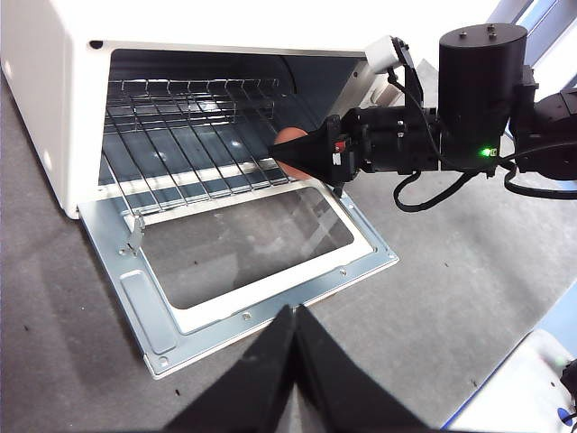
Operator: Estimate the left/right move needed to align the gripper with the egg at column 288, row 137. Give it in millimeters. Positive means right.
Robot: -8
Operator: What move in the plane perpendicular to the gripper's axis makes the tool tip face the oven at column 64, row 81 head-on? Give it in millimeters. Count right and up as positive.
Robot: [-150, +60]
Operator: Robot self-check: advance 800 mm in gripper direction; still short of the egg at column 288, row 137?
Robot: No
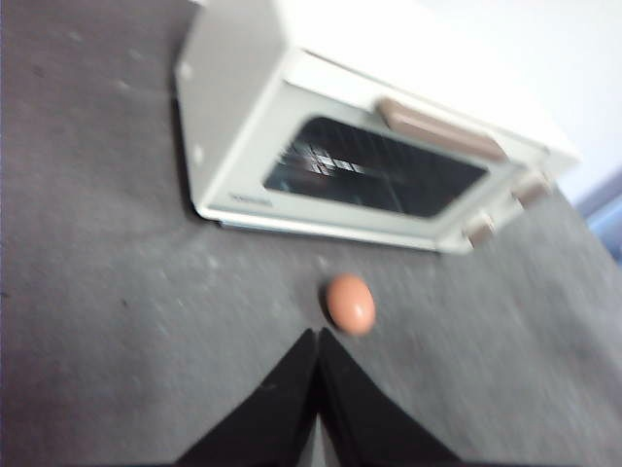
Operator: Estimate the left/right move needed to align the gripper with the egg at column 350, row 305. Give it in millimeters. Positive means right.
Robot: +29
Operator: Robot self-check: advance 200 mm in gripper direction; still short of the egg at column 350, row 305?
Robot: Yes
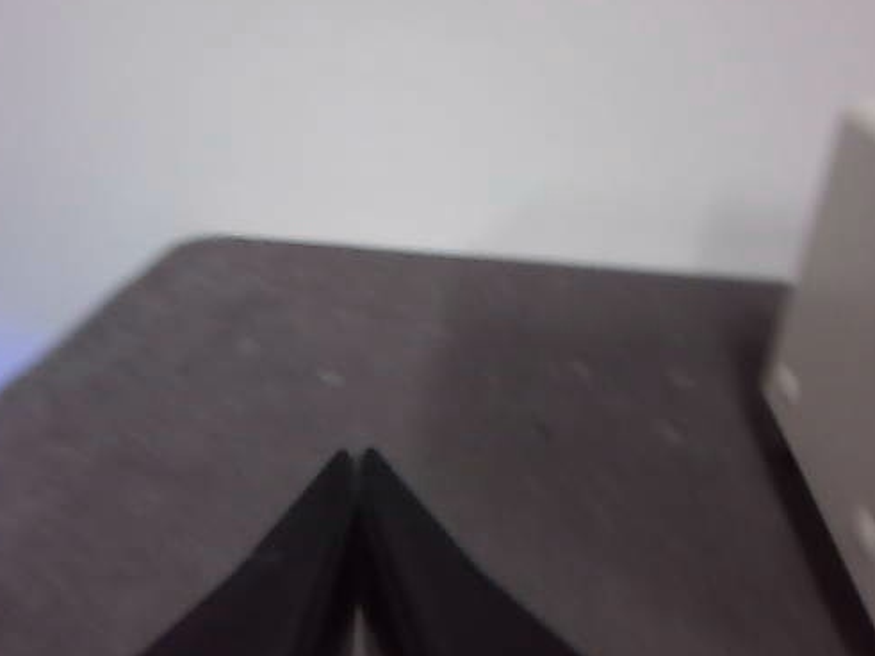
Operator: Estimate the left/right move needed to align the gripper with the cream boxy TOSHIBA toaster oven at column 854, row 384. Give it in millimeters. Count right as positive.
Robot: +221
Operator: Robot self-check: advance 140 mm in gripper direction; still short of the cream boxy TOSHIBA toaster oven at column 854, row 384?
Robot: Yes
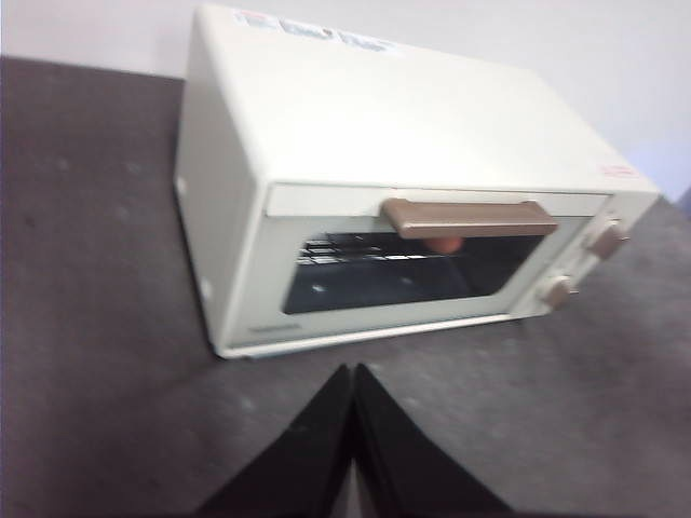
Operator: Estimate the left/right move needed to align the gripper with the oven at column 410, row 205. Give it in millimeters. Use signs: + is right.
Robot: +35
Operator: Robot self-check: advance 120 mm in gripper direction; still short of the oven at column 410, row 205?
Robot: Yes
